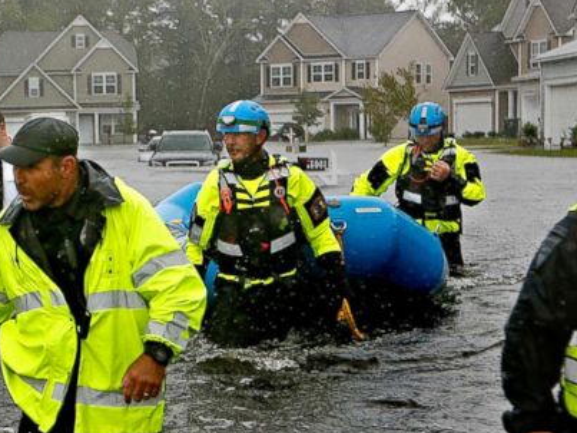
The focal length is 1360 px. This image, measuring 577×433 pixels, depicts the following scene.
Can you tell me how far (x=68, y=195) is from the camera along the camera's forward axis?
17.2 feet

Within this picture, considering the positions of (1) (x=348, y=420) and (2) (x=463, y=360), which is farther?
(2) (x=463, y=360)

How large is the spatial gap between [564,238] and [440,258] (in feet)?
23.0

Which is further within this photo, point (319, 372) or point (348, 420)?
point (319, 372)

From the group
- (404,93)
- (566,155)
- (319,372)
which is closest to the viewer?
(319,372)

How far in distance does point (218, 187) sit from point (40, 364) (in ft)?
12.6

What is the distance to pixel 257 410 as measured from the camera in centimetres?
745

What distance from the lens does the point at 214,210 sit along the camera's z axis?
8.98 m

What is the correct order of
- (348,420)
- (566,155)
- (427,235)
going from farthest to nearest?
(566,155) > (427,235) > (348,420)

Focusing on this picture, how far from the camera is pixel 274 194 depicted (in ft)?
29.0

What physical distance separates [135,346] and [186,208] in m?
5.89

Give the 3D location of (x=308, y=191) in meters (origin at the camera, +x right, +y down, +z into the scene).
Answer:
(0.12, -0.16, 8.83)

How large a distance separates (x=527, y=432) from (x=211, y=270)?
18.4ft

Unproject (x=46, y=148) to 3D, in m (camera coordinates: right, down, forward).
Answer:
(-0.91, -0.26, 5.06)

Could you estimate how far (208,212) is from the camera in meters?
9.03

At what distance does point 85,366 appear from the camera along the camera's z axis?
525 cm

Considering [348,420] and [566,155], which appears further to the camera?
[566,155]

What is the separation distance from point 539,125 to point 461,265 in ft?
147

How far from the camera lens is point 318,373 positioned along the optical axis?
28.1 ft

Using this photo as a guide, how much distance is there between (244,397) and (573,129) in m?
37.7

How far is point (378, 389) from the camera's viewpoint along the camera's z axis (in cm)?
811

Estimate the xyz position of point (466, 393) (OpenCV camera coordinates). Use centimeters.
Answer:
(103, 103, 802)

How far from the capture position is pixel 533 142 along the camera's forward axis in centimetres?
5219
